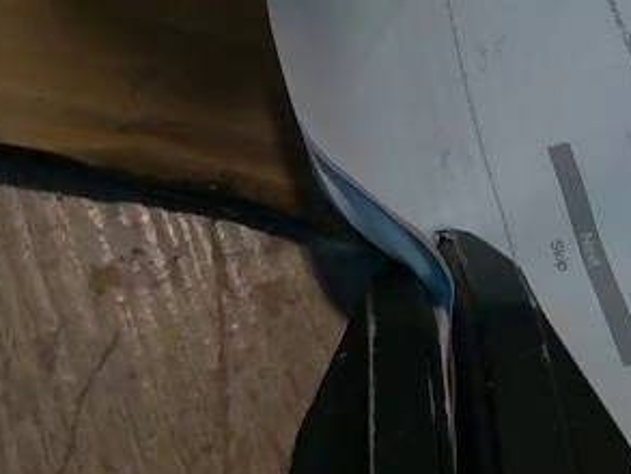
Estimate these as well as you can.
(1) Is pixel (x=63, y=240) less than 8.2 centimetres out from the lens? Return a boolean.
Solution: false
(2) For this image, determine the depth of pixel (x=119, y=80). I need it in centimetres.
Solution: approx. 11.8 centimetres
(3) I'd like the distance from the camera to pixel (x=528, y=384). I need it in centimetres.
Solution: approx. 7.8 centimetres
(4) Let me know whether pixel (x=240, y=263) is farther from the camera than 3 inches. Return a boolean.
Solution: true
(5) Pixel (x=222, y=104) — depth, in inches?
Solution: approx. 4.7 inches
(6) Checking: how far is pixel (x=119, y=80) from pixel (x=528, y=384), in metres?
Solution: approx. 0.070 metres
